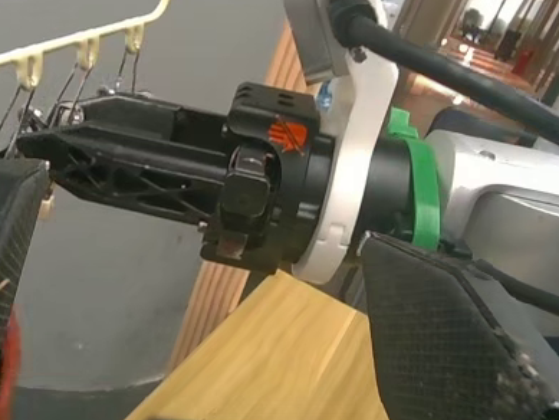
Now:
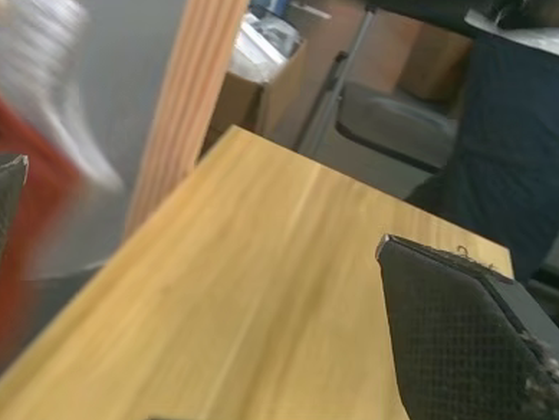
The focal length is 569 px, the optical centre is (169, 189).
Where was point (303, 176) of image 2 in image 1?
[338, 321]
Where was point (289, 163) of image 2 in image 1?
[326, 308]
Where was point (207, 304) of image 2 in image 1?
out of view
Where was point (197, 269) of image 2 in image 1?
[232, 405]
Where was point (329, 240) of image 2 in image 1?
[357, 387]
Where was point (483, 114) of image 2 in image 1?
hidden
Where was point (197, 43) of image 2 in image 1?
hidden
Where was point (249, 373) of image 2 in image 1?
out of view
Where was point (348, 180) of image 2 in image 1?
hidden
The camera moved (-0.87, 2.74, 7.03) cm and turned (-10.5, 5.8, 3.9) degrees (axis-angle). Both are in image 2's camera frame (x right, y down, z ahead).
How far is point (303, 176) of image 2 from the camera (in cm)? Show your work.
Match in image 1: (338, 321)
Lens distortion: small
Corrected for the turn = (338, 321) rotated by (10.5, -5.8, -3.9) degrees = (278, 203)
Parallax in y = 203 - 176 = 27 px
Pixels from centre = 203 - 189 = 14 px
Depth = (focal length × move down - pixels from centre × move ahead) / parallax = (569 × 2.74 - 14 × 7.03) / 27 = (1559.06 - 98.42) / 27 = 1460.64 / 27 = 54.1 cm
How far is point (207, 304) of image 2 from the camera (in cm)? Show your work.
Match in image 1: out of view, so can't triangulate
Depth ≈ 39.0 cm
